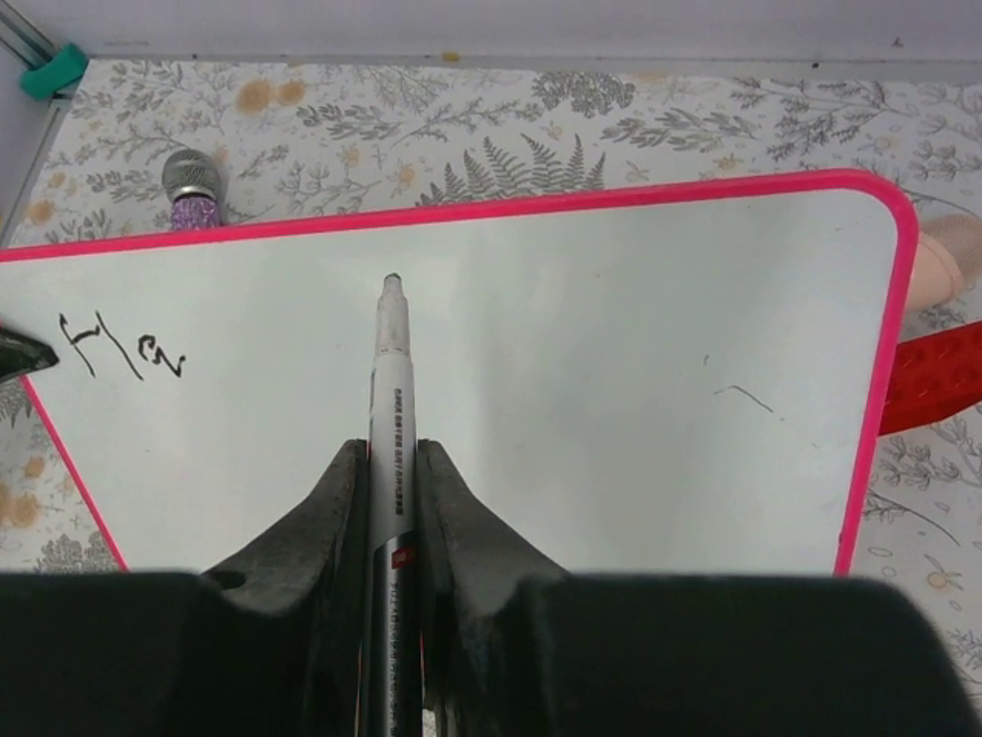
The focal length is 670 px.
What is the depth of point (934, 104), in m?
0.441
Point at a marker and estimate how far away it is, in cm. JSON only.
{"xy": [392, 668], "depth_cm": 9.9}
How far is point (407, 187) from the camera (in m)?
0.554
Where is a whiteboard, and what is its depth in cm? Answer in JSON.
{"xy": [655, 327], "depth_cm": 25.7}
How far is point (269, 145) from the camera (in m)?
0.616
